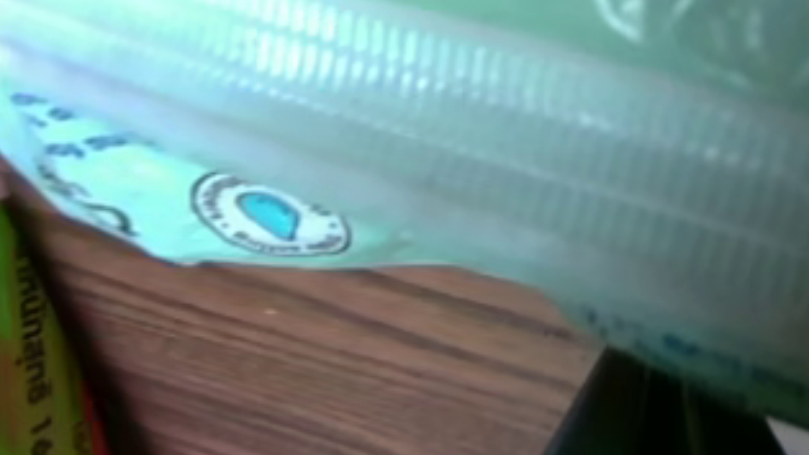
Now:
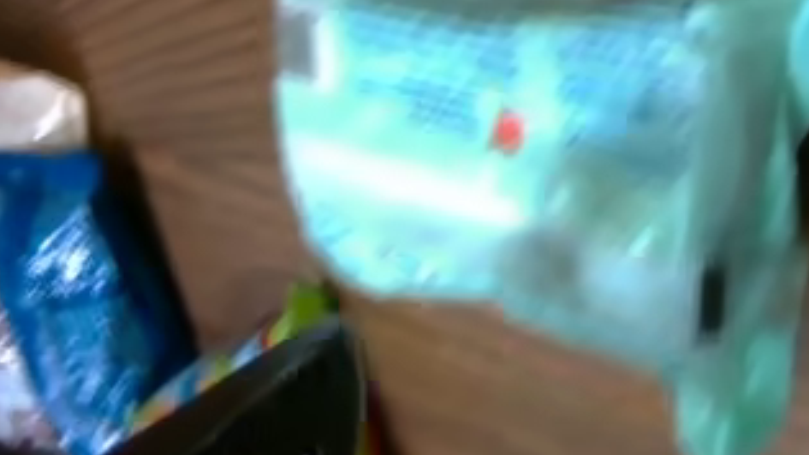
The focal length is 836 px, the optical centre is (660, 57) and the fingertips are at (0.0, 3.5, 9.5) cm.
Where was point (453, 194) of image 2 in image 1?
[556, 66]
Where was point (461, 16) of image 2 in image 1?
out of view
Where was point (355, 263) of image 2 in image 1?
[126, 202]
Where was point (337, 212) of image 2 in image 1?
[84, 103]
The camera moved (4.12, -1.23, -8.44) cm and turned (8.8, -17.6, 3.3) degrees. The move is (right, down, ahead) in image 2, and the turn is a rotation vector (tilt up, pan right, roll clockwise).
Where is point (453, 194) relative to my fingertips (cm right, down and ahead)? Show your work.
Match in image 1: (556, 66)
Lens distortion: small
With the camera's turn undone = (556, 66) rotated by (-8.8, 17.6, -3.3) degrees = (820, 196)
Shift in x = 820 − 453 = 367 px
Pixels from centre = 820 − 660 = 160 px
Depth = (focal length × move right − pixels from centre × move ahead) / shift = (836 × 4.12 − 160 × (-8.44)) / 367 = (3444.32 − (-1350.4)) / 367 = 4794.72 / 367 = 13.1 cm
Right of the camera = (x − centre x) × depth / focal length = (453 − 660) × 13.1 / 836 = -3.2 cm
Down from the camera = (y − centre y) × depth / focal length = (194 − 57) × 13.1 / 836 = 2.1 cm
Offset = (right, down, depth) − fingertips = (-3.2, 2.1, 13.1) − (0.0, 3.5, 9.5) = (-3.2, -1.4, 3.6) cm
Between the fingers? no
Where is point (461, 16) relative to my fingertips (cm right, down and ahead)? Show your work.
Match in image 1: out of view, so can't triangulate
Depth ≈ 12.5 cm
Right of the camera = (x − centre x) × depth / focal length = (461 − 660) × 12.5 / 836 = -3.0 cm
Down from the camera = (y − centre y) × depth / focal length = (16 − 57) × 12.5 / 836 = -0.6 cm
Offset = (right, down, depth) − fingertips = (-3.0, -0.6, 12.5) − (0.0, 3.5, 9.5) = (-3.0, -4.1, 3.0) cm
Between the fingers? no
